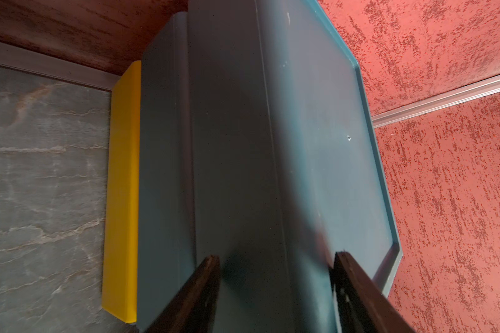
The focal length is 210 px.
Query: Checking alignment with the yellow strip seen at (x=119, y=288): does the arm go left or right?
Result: left
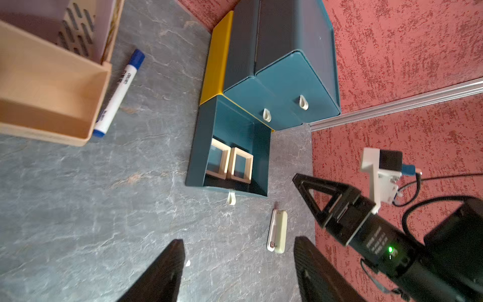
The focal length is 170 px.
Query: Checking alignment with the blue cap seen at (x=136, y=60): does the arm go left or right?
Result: left
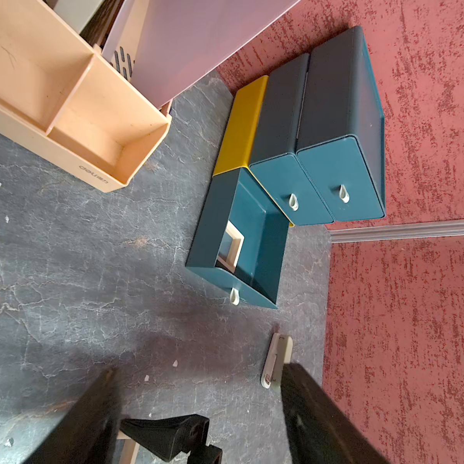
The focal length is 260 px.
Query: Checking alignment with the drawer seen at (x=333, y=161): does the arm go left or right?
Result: right
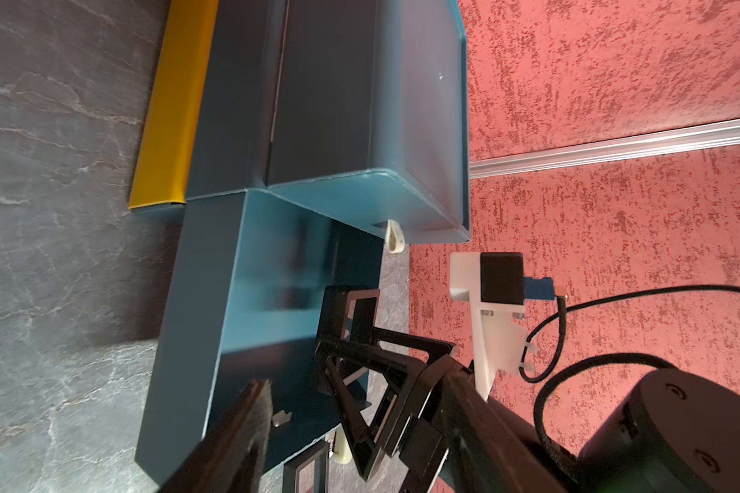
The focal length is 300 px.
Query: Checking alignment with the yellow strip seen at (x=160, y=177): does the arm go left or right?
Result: left
